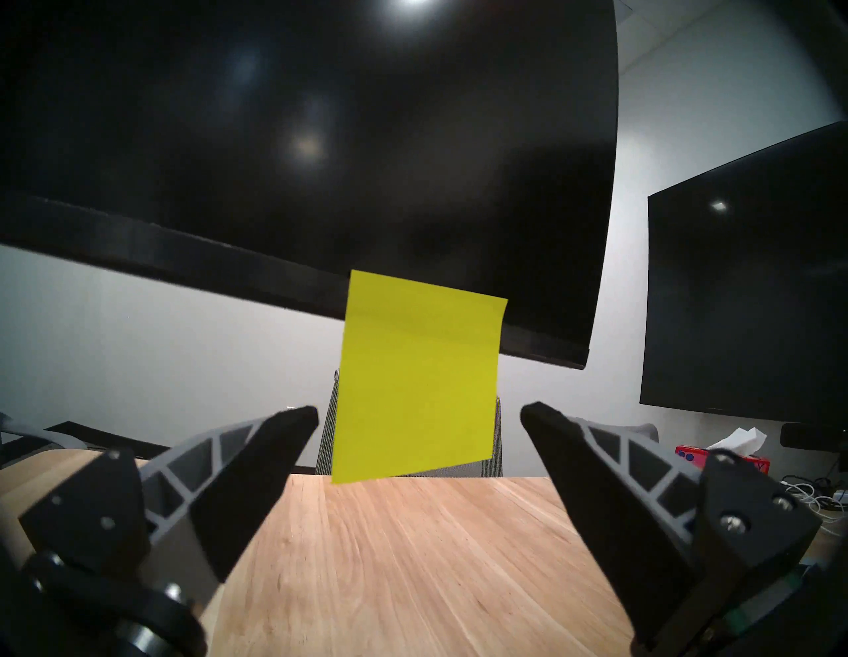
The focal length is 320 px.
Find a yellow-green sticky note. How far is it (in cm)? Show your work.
Location: (419, 347)
Edges: (410, 473), (428, 284)
Apparent size = √((428 − 410)² + (473 − 284)²) = 190 px
True size ≈ 7.5 cm
Distance from the camera = focal length × true size ÷ apparent size = 320 × 7.5 ÷ 190 = 12.6 cm
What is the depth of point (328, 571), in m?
0.284
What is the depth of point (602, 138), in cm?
19.0
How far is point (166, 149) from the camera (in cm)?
7.5
